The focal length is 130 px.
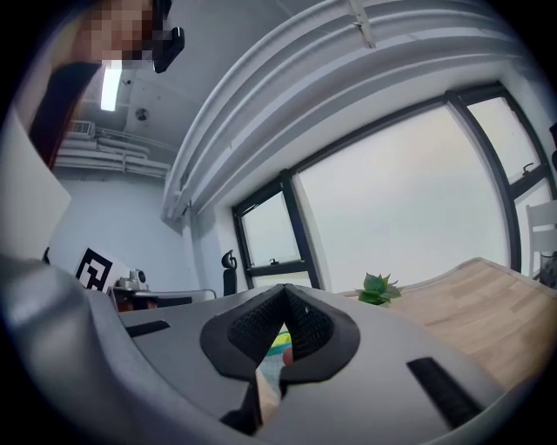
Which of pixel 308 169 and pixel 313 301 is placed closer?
pixel 313 301

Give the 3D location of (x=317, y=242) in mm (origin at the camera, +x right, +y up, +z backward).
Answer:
(279, -172, -1099)

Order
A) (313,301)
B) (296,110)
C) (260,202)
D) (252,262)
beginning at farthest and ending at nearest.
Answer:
(252,262), (260,202), (296,110), (313,301)

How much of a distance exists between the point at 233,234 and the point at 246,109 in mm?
1325

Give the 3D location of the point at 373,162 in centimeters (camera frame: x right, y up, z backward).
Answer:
(66.7, 45.0, -82.2)

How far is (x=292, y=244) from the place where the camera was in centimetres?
122.5

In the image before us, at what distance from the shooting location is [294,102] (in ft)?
2.424

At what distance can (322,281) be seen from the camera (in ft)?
3.368

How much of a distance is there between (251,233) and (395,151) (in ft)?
5.250

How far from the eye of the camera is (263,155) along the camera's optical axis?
101.5 cm

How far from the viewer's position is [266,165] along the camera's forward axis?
1.054 meters

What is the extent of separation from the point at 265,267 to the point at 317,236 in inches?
26.35

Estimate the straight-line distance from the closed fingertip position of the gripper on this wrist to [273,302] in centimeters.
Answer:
2.0

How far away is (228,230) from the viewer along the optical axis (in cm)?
154.8

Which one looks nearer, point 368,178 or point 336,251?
point 368,178

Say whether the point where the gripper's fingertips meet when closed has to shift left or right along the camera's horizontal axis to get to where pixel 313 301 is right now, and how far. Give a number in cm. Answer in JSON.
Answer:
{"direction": "right", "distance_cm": 2.6}

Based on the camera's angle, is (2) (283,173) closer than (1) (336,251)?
No

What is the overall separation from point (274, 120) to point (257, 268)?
58.10 inches

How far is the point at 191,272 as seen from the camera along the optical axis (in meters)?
1.555

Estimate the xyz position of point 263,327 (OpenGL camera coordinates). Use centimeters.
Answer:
(-1.5, -7.3, -7.6)

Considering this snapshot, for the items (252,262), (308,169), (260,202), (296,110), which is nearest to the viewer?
(296,110)

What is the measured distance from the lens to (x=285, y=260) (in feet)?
4.201

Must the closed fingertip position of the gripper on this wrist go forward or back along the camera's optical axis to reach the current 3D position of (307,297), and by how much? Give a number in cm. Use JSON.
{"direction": "back", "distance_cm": 2.4}

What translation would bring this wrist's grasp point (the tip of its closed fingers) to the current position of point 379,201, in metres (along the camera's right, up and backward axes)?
(0.682, 0.203, -0.711)

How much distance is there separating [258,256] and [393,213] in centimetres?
137.2

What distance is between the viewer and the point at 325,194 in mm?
1064

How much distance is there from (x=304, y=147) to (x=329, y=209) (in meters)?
0.535
